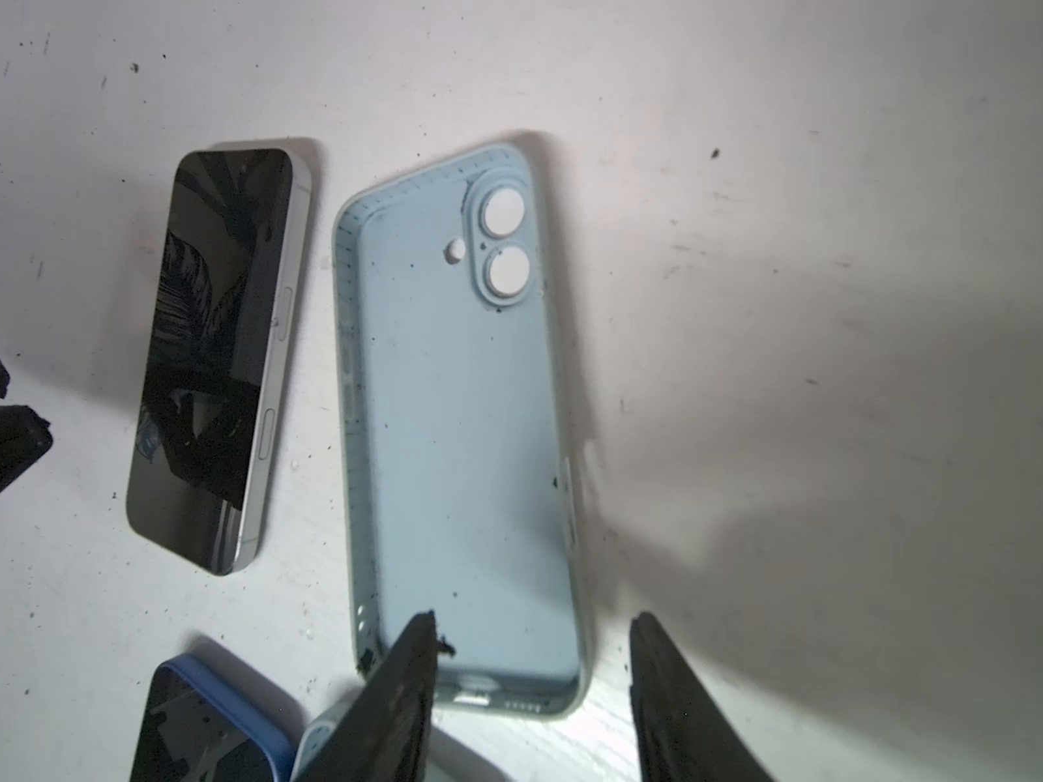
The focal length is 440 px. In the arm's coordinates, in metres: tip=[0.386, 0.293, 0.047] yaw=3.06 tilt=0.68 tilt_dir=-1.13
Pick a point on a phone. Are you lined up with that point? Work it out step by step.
Phone: at (214, 359)
Where the gripper would land, going straight down: (569, 588)
Gap right in the image ≈ -0.137 m
Gap up in the image ≈ 0.067 m
Image right, in the arm's axes = (cos(yaw), sin(yaw)) = (cos(3.06), sin(3.06)) = (-0.997, 0.082)
Image up, in the arm's axes = (-sin(yaw), cos(yaw)) = (-0.082, -0.997)
Move = gap right × image right + gap up × image up = -0.137 × (-0.997, 0.082) + 0.067 × (-0.082, -0.997) = (0.131, -0.078) m
New position = tip + move = (0.386, 0.293) + (0.131, -0.078) = (0.517, 0.215) m
Distance to move = √(0.131² + (-0.078)²) = 0.152 m
Lined up (within 0.02 m)? 0.152 ≥ 0.02, so no
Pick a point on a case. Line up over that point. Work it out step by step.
Case: at (457, 419)
Where the gripper would land, going straight down: (569, 588)
Gap right in the image ≈ -0.036 m
Gap up in the image ≈ 0.044 m
Image right, in the arm's axes = (cos(yaw), sin(yaw)) = (cos(3.06), sin(3.06)) = (-0.997, 0.082)
Image up, in the arm's axes = (-sin(yaw), cos(yaw)) = (-0.082, -0.997)
Move = gap right × image right + gap up × image up = -0.036 × (-0.997, 0.082) + 0.044 × (-0.082, -0.997) = (0.032, -0.047) m
New position = tip + move = (0.386, 0.293) + (0.032, -0.047) = (0.418, 0.246) m
Distance to move = √(0.032² + (-0.047)²) = 0.057 m
Lined up before moving (within 0.02 m)? 0.057 ≥ 0.02, so no
